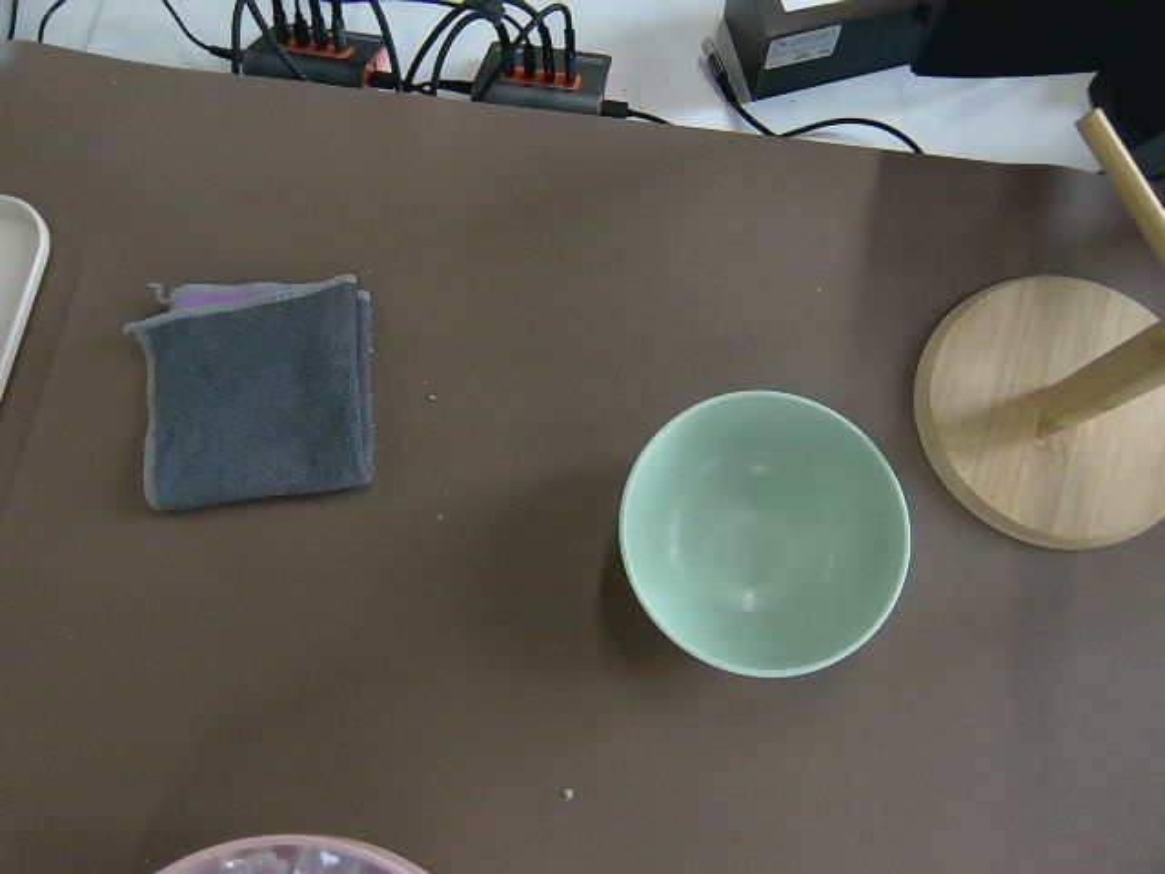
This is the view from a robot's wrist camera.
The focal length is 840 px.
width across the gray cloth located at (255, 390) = 0.126 metres
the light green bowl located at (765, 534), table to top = 0.054 metres
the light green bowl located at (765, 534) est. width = 0.132 metres
